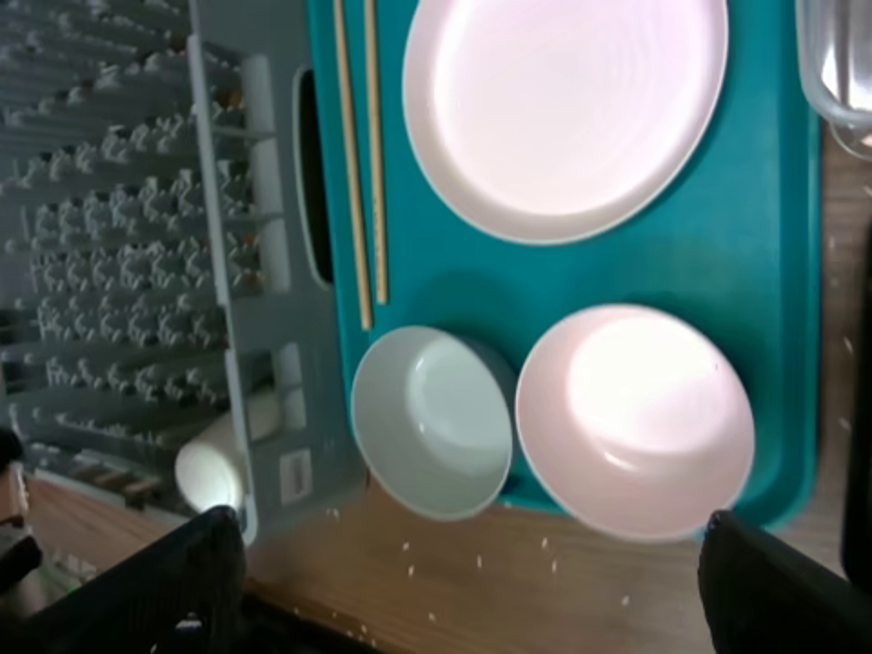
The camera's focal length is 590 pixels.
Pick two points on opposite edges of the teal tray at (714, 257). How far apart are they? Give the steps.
Physical span ≈ 30.3 cm
Edge pixels: (333, 263), (818, 263)
Span in pixels = 818 - 333 = 485 px
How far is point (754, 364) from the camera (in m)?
0.300
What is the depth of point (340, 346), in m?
0.435
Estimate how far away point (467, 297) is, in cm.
38.5
